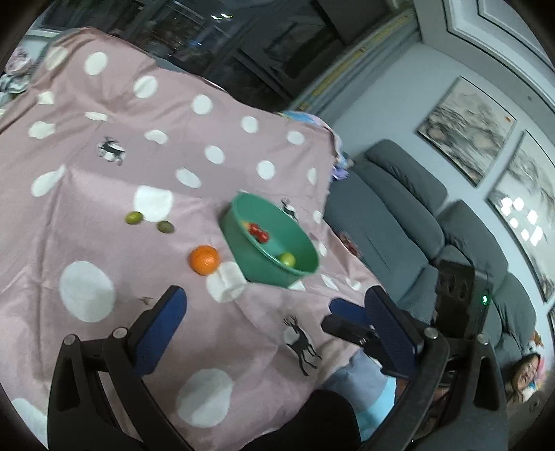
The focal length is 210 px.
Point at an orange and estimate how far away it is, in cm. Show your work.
Pixel: (203, 259)
Endpoints: (194, 249), (215, 270)
Apparent size = √((215 − 194)² + (270 − 249)²) = 30 px
Actual size ≈ 4.2 cm
Depth = focal length × actual size / apparent size = 210 × 4.2 / 30 = 29.4 cm
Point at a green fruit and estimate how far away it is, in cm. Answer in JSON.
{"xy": [135, 217], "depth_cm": 26.2}
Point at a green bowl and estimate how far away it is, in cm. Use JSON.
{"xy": [257, 260], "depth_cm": 31.8}
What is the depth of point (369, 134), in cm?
137.6
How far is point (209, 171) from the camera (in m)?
0.565
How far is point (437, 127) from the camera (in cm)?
107.8
